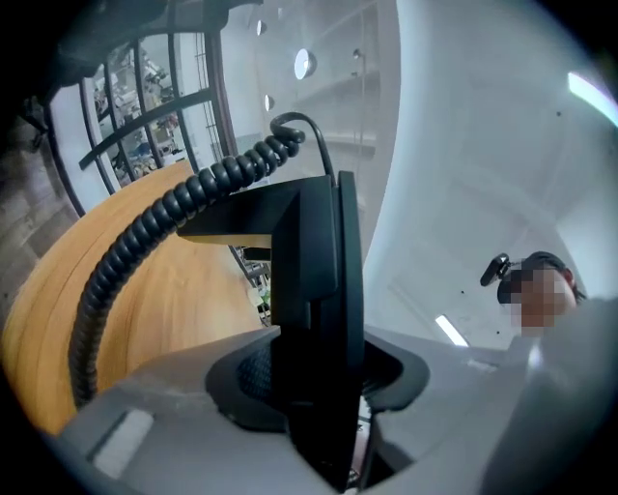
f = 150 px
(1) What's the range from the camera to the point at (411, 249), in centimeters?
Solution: 270 cm
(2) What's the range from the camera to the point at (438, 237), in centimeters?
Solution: 214 cm
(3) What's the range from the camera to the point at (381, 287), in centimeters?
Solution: 340 cm
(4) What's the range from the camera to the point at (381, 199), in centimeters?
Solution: 135 cm
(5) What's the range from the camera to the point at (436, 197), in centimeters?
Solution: 188 cm
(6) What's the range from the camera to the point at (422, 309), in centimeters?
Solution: 273 cm
